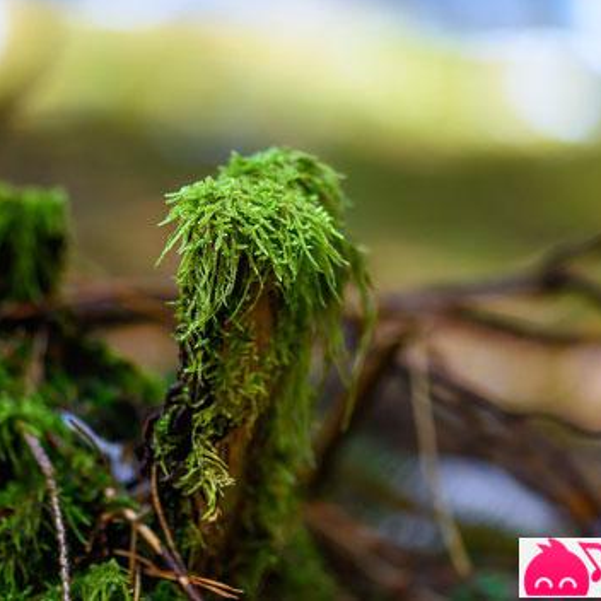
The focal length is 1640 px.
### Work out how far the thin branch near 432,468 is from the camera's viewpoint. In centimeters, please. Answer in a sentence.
That's 49 cm.

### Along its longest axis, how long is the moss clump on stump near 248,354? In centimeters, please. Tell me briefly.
10 cm, roughly.

